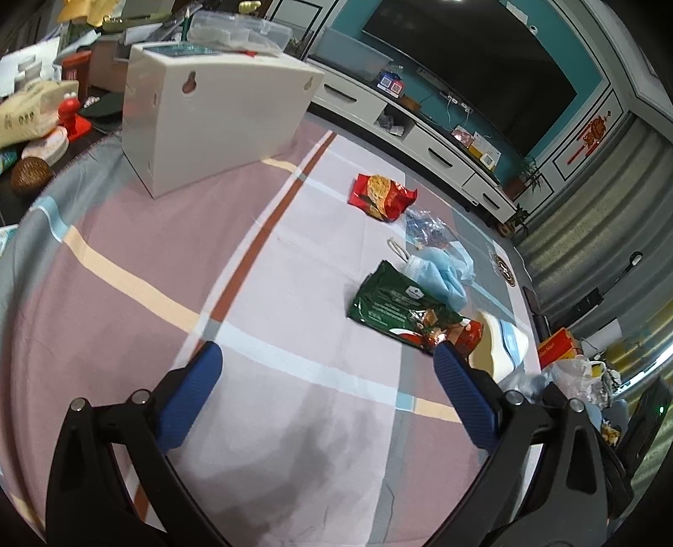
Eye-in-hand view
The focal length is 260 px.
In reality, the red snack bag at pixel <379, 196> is 7.1 cm wide.
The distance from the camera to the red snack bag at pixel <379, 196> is 31.0 cm.
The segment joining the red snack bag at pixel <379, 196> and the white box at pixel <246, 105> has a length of 19.2 cm.
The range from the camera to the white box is 18.2 cm.
